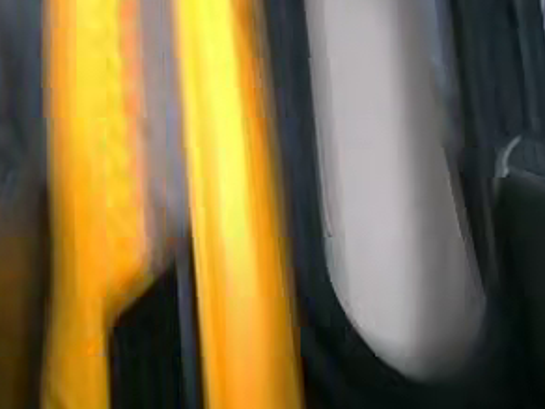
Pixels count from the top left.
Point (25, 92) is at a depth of 10.1 cm.
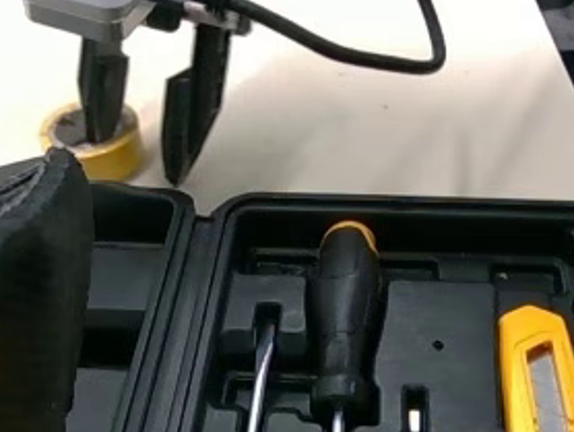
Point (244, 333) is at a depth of 26.7 cm.
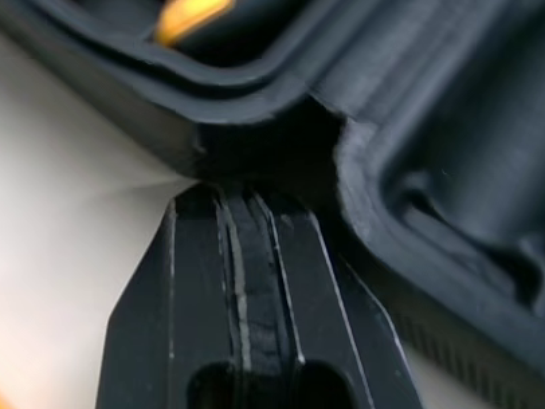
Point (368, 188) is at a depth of 7.2 cm.
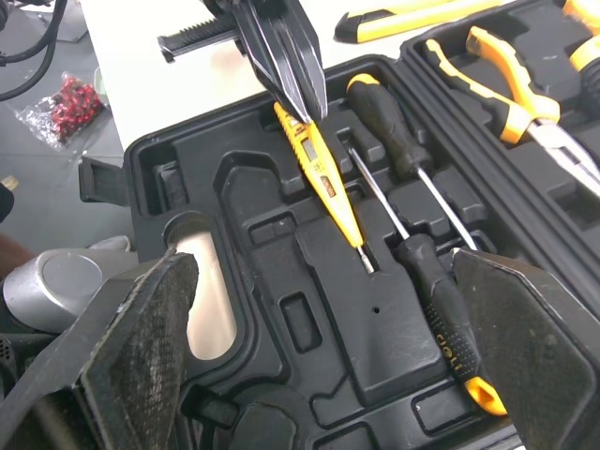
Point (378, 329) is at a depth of 17.4 cm.
